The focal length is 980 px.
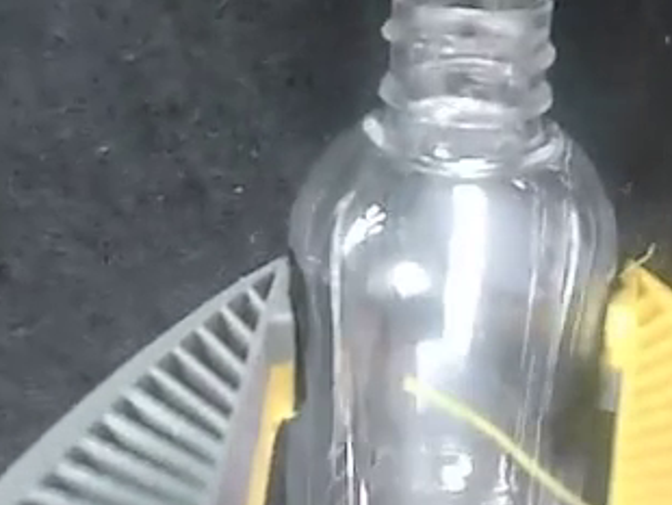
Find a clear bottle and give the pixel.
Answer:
[454,187]

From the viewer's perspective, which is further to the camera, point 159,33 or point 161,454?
point 159,33

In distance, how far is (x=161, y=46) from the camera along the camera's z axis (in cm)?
13.2

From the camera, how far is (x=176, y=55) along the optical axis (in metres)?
0.13

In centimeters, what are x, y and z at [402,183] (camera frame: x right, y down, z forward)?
(0.8, -0.8, 11.4)

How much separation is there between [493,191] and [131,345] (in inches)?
2.78

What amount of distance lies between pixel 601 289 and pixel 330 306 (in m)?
0.03

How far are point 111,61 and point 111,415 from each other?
5.2 cm

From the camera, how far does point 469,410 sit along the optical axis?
0.382ft

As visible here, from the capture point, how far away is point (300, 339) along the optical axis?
0.406 ft

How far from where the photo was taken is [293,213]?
0.461 feet

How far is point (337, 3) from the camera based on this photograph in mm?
127

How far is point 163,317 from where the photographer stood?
6.07 inches

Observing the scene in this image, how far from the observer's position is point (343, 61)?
131 millimetres

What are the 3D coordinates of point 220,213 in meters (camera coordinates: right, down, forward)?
(-0.017, -0.006, 0.145)

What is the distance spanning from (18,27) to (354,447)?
0.07m

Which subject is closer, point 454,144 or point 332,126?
point 454,144
